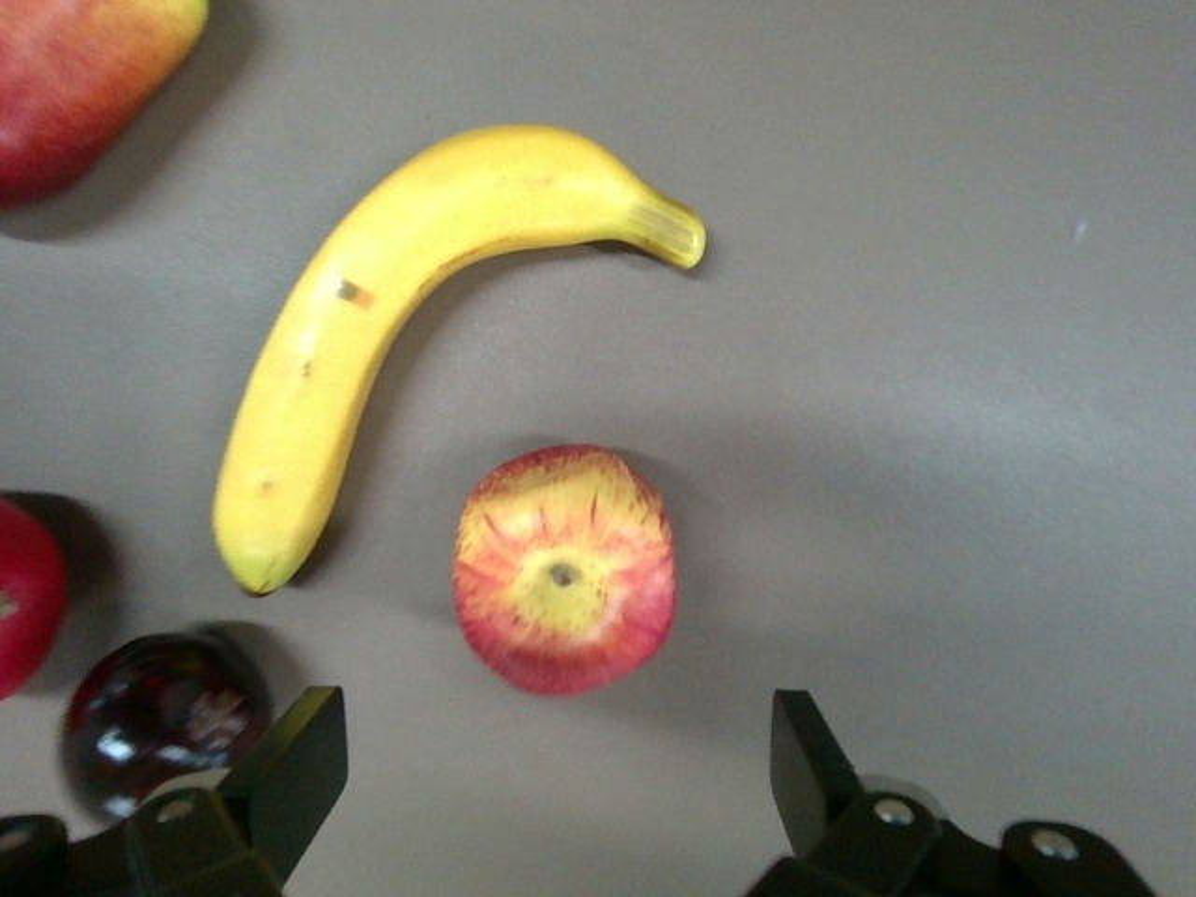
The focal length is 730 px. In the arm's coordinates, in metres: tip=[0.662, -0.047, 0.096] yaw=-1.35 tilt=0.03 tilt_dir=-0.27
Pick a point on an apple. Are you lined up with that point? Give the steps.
Apple: pixel (565, 570)
Going straight down, the gripper lands at: (565, 672)
Gap right in the picture ≈ 0.000 m
Gap up in the picture ≈ 0.029 m
Picture right, in the arm's axes = (cos(yaw), sin(yaw)) = (cos(-1.35), sin(-1.35)) = (0.219, -0.976)
Picture up, in the arm's axes = (-sin(yaw), cos(yaw)) = (0.976, 0.219)
Move = gap right * picture right + gap up * picture up = 0.000 * (0.219, -0.976) + 0.029 * (0.976, 0.219) = (0.028, 0.006) m
Goal = tip + move = (0.662, -0.047) + (0.028, 0.006) = (0.690, -0.041) m
Length of the move = sqrt(0.028^2 + 0.006^2) = 0.029 m
Lined up (within 0.02 m)? 0.029 >= 0.02, so no
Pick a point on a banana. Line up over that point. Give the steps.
Banana: pixel (385, 318)
Going straight down, the gripper lands at: (565, 672)
Gap right in the picture ≈ -0.053 m
Gap up in the picture ≈ 0.102 m
Picture right, in the arm's axes = (cos(yaw), sin(yaw)) = (cos(-1.35), sin(-1.35)) = (0.219, -0.976)
Picture up, in the arm's axes = (-sin(yaw), cos(yaw)) = (0.976, 0.219)
Move = gap right * picture right + gap up * picture up = -0.053 * (0.219, -0.976) + 0.102 * (0.976, 0.219) = (0.088, 0.074) m
Goal = tip + move = (0.662, -0.047) + (0.088, 0.074) = (0.750, 0.027) m
Length of the move = sqrt(0.088^2 + 0.074^2) = 0.115 m
Lined up before moving (within 0.02 m)? 0.115 >= 0.02, so no
